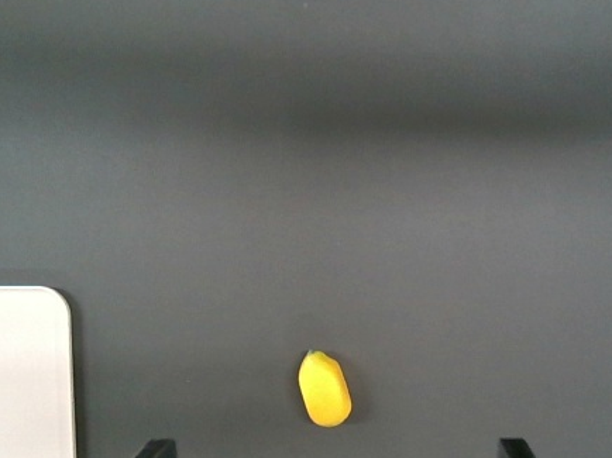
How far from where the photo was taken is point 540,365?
1.900ft

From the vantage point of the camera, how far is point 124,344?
0.631 m

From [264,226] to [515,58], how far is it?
1.045 ft

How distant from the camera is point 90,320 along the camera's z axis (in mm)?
635

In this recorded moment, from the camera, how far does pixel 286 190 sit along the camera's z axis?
606 mm

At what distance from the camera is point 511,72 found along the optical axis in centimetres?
57.8

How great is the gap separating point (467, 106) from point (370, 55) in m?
0.116

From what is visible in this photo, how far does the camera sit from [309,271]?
1.988 feet

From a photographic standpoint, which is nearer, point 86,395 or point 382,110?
point 382,110

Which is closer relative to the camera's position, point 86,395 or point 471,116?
point 471,116

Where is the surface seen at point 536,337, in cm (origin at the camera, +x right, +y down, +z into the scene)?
(24.9, 11.8, 57.9)

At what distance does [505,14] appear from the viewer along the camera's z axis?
1.898ft

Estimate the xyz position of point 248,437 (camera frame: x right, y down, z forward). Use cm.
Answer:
(-6.3, 23.1, 62.0)

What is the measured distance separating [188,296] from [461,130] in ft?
1.129

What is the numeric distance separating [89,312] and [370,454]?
0.343 metres

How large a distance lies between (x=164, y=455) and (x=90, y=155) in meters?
0.544

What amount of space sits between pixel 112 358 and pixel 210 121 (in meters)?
0.279

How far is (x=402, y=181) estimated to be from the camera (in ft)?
1.945

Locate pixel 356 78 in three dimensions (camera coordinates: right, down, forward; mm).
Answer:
(53, -159, 597)

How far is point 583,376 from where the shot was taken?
22.64 inches

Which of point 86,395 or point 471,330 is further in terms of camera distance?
point 86,395
